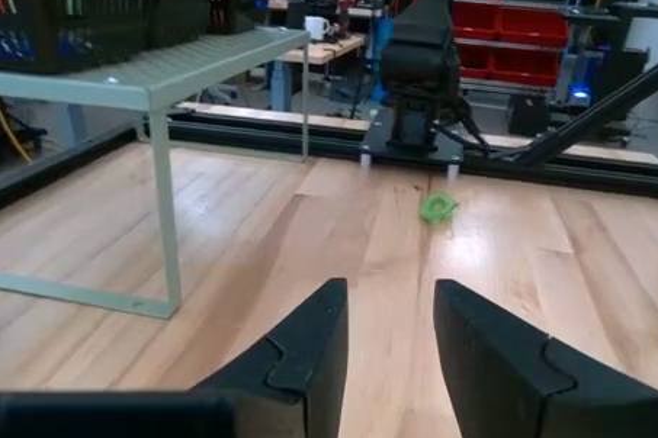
Using clock directions with 12 straight ahead, is the black basket at column 45, row 21 nearer 9 o'clock or 3 o'clock for someone behind the camera facing the same way?
9 o'clock
If the image were rotated a full 360 degrees, which side would the black basket at column 45, row 21 be on, left or right?
left
